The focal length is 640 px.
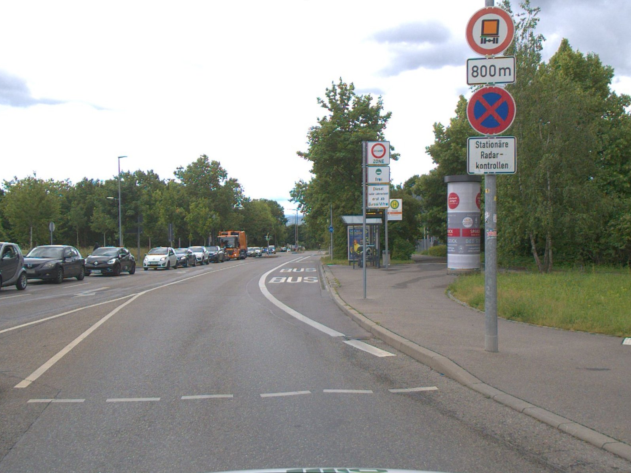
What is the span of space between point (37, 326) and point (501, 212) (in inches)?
678

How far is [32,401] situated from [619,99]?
3655 centimetres

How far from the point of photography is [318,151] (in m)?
40.7

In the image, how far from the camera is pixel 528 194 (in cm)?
2320

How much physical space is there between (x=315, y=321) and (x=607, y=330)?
5.21 meters

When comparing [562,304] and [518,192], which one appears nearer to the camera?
[562,304]

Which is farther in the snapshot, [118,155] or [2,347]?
[118,155]

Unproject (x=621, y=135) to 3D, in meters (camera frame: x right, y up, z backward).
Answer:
(15.79, 4.96, -33.15)

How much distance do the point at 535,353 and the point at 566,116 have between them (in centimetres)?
1584

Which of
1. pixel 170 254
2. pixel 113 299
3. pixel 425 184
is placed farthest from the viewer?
pixel 425 184

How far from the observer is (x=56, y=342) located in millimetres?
9945

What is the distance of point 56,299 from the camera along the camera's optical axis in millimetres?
17274

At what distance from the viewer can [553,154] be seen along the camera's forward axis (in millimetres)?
21601

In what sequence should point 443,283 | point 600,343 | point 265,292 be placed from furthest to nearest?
point 443,283
point 265,292
point 600,343

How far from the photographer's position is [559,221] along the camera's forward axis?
2345 cm

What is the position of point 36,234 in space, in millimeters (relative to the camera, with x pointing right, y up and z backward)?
(-24256, 170, -54934)

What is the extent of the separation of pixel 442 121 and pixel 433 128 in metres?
0.72

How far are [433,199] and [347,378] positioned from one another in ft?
132

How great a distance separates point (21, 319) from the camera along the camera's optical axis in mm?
12707

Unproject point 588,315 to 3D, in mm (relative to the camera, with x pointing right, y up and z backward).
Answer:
(4880, -1340, -11500)

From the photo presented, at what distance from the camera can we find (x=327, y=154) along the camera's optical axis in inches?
1592

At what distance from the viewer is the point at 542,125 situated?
878 inches

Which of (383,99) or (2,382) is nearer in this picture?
(2,382)
